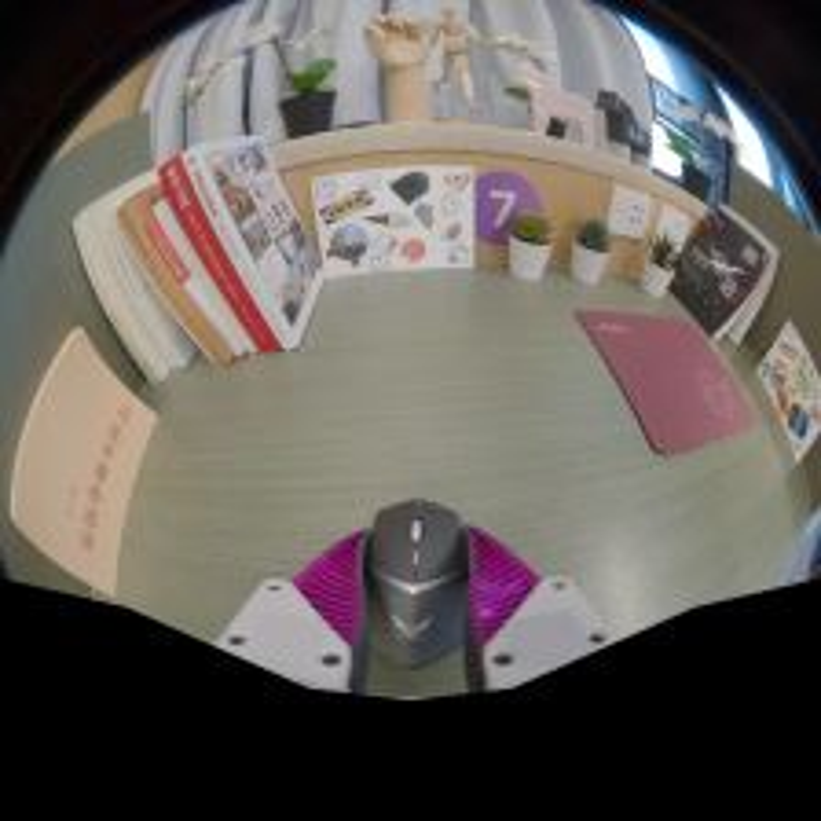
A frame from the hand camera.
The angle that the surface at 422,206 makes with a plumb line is 9°.
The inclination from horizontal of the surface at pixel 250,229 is 78°.
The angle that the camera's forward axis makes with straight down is 38°.
